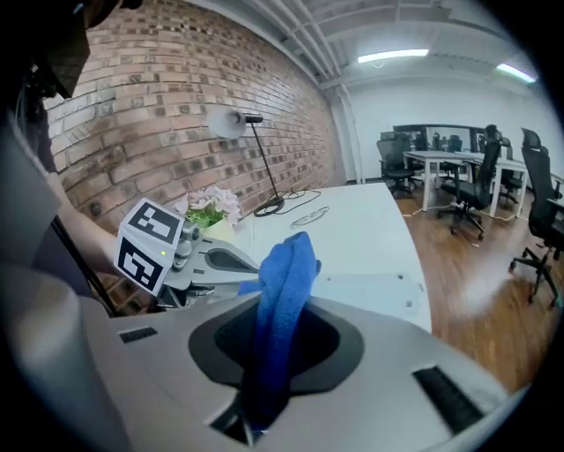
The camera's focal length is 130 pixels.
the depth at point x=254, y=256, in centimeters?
Point x=254, y=256 sits about 31.8 cm away.
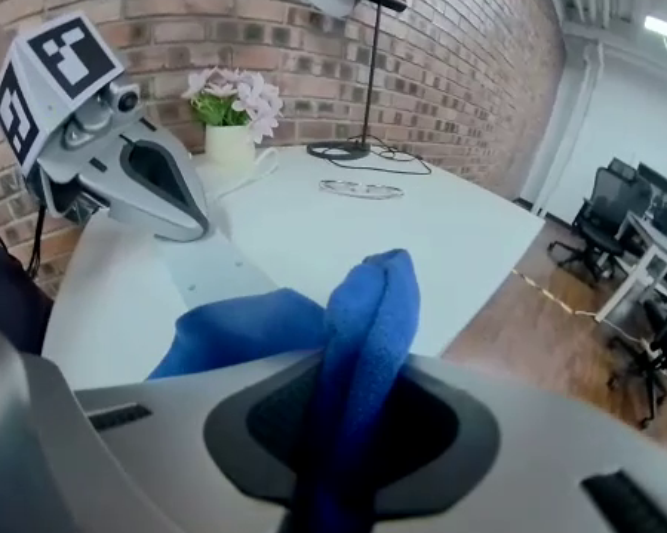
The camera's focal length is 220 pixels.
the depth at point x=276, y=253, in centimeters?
Point x=276, y=253 sits about 23.1 cm away.
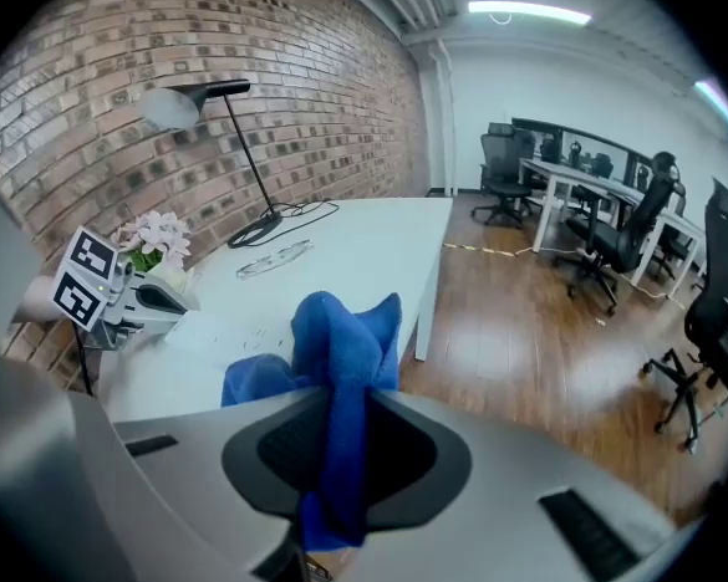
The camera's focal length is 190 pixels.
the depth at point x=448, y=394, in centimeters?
Point x=448, y=394 sits about 79.4 cm away.
